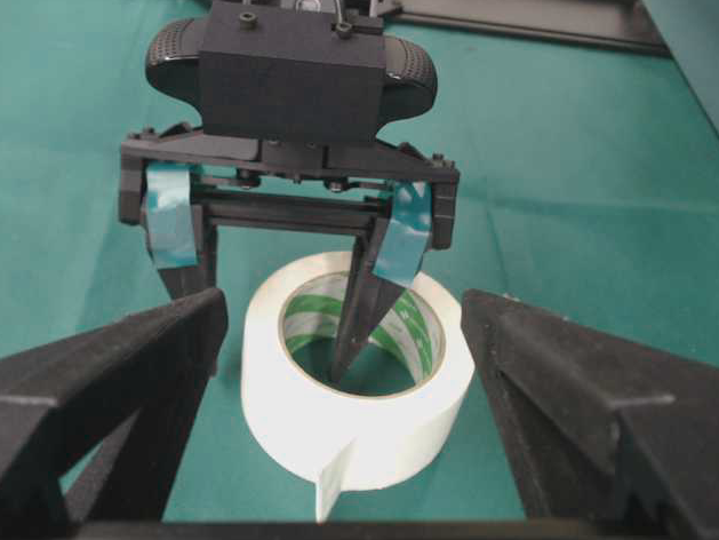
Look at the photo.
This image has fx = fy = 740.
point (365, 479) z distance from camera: 13.4 inches.
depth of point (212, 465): 13.6 inches.
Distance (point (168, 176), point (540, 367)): 8.3 inches.
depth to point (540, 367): 4.2 inches.
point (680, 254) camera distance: 20.2 inches.
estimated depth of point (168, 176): 11.2 inches.
